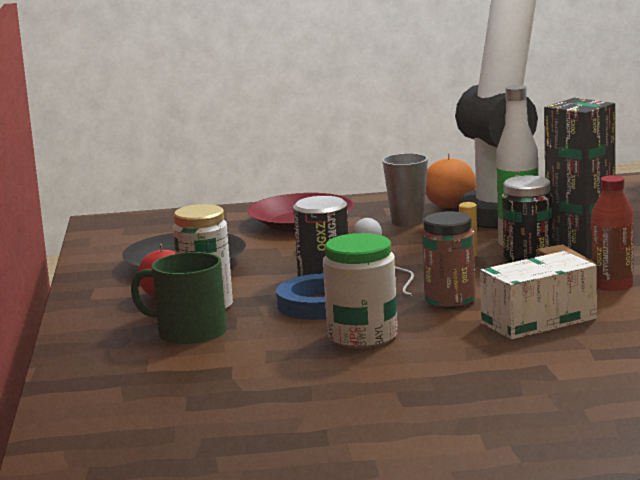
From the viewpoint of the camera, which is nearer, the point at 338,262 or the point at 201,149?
the point at 338,262

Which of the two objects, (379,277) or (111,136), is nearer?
(379,277)

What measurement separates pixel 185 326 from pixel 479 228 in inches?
23.19

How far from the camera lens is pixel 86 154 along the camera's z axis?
4328mm

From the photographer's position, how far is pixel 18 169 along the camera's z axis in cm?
228.6

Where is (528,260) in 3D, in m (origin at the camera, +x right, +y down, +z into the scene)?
(0.264, 0.026, 1.931)

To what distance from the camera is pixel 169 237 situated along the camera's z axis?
90.52 inches

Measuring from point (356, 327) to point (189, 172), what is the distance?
8.682ft

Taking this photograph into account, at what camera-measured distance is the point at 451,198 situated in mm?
2395

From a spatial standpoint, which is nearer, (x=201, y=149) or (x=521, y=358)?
(x=521, y=358)

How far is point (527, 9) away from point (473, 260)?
0.47m

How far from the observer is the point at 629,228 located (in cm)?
199.8

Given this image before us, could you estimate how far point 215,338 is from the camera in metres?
1.93

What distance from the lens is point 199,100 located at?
4.41 m

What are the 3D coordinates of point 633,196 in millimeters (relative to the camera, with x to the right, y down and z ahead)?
(500, -69, 2434)

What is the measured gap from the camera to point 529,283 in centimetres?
186.1

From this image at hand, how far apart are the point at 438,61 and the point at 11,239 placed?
2.67m
